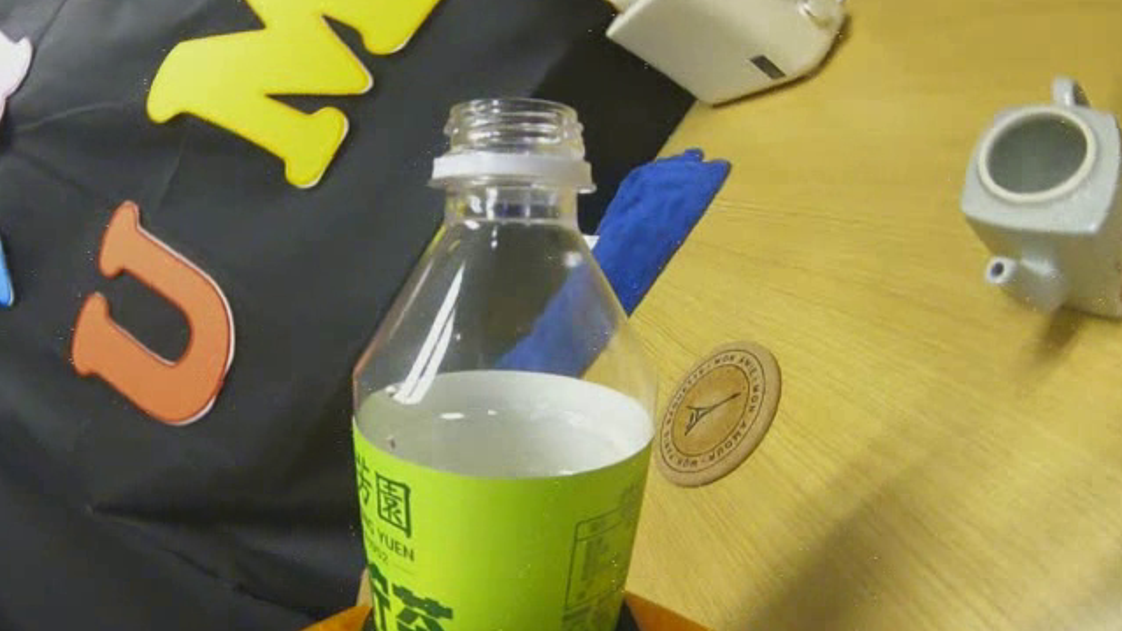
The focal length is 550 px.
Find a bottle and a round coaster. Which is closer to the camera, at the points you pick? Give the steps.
Bottle: pixel (508, 382), depth ~ 9.0 cm
Round coaster: pixel (719, 413), depth ~ 31.8 cm
Comparison: 9.0 < 31.8
Closer to the camera: bottle
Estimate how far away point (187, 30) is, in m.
0.48
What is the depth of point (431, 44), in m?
0.49
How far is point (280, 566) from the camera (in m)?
0.78
